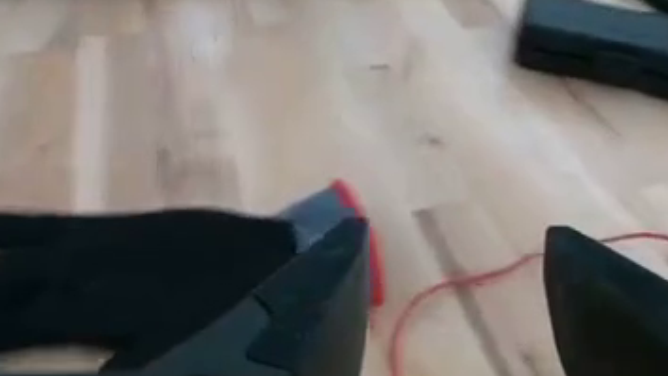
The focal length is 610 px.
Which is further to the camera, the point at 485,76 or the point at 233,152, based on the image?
the point at 485,76

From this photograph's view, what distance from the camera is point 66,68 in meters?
0.437

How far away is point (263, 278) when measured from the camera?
0.293 m

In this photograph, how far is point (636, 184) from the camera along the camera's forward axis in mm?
380

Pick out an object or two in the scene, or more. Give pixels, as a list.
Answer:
- red cord [399, 337]

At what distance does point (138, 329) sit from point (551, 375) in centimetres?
18.5

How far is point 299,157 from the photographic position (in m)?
0.383

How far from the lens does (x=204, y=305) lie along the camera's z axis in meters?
0.285

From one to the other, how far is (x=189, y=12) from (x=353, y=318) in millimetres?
466

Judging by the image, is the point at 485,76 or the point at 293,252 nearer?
the point at 293,252

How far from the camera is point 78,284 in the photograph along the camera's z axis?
28.9 cm

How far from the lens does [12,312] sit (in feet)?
0.902

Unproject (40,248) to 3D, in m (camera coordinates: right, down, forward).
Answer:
(-0.135, 0.027, 0.303)

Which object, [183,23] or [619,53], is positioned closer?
[619,53]

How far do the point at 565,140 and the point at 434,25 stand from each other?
17.2cm

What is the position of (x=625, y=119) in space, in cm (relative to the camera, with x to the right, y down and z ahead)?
(21.9, -5.0, 43.4)

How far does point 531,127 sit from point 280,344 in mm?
386

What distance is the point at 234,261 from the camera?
301mm
